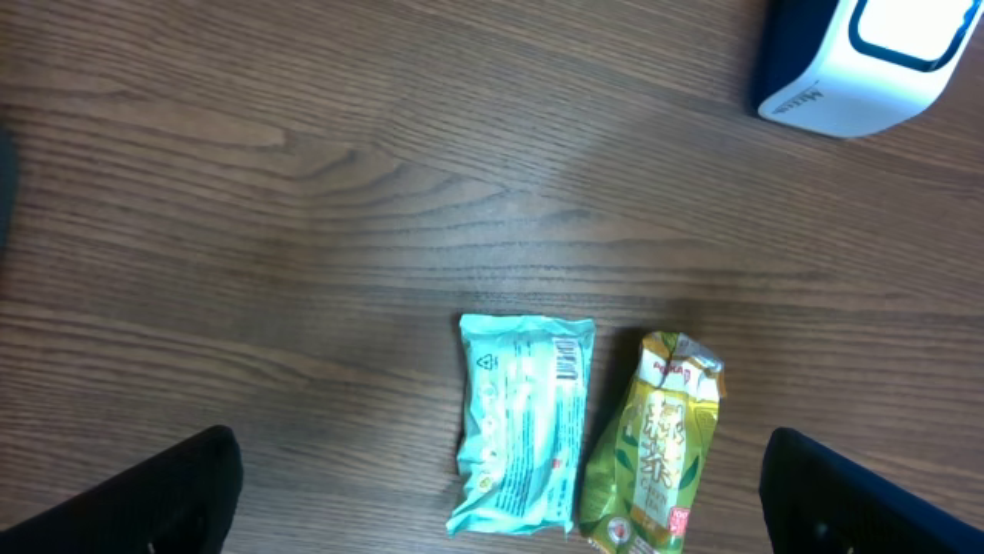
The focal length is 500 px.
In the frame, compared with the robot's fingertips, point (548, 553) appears lower.
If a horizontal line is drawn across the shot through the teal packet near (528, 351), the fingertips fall below it.
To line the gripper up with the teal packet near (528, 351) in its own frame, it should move 19 mm right and 93 mm down.
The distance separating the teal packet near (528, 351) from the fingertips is 196 mm.
